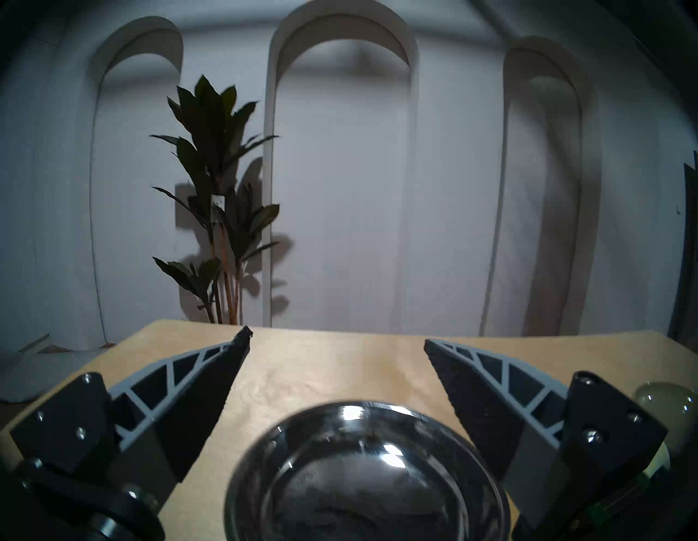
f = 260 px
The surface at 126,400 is 170 mm above the work surface.
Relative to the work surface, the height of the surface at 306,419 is 36 mm.
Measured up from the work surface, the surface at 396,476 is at 0 mm.
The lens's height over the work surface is 223 mm.
